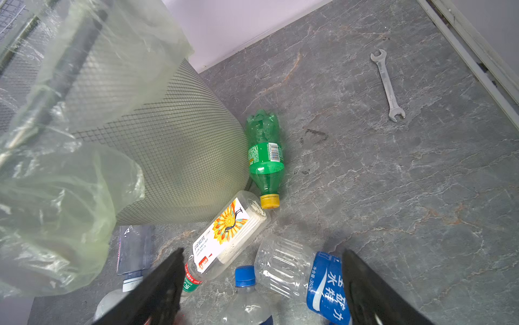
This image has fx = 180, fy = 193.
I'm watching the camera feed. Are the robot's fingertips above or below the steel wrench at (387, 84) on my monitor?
below
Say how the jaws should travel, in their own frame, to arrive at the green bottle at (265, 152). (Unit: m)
right: 0.008 m, down: 0.040 m, forward: 0.207 m
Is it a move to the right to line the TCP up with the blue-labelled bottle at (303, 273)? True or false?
true
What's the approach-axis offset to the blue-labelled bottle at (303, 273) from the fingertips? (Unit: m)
around 0.076 m
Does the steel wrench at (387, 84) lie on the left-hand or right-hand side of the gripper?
right
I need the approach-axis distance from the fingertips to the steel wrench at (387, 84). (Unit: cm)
around 26.1 cm
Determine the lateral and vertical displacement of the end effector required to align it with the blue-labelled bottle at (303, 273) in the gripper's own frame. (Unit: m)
right: 0.052 m, down: 0.130 m
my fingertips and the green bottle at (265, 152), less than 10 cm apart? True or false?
false
